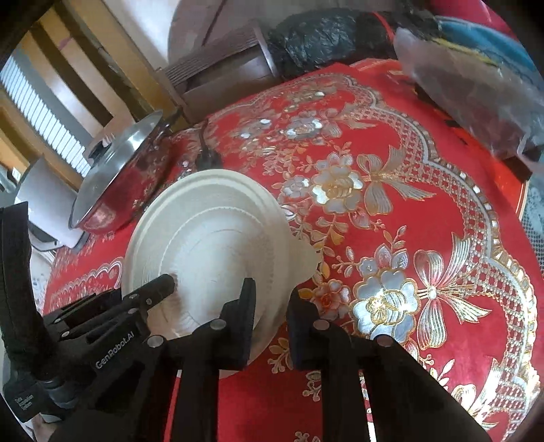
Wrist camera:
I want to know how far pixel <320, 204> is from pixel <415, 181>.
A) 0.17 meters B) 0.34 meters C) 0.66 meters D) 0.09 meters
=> D) 0.09 meters
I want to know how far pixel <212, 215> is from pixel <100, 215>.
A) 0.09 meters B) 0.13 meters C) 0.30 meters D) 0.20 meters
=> D) 0.20 meters
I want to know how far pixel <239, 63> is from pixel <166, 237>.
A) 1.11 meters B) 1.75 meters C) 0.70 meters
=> C) 0.70 meters
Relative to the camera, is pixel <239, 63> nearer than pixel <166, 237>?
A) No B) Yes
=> A) No
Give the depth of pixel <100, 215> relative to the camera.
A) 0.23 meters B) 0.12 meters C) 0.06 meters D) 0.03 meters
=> A) 0.23 meters
